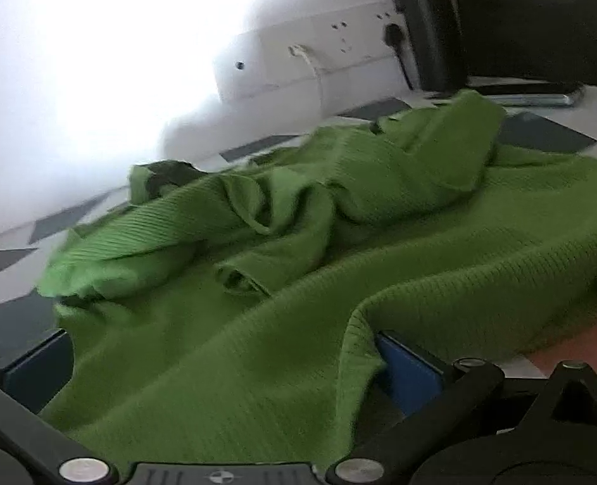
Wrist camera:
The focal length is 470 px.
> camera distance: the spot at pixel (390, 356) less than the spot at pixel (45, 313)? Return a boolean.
true
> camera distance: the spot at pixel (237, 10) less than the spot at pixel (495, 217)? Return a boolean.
false
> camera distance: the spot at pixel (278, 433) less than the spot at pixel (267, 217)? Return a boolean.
true
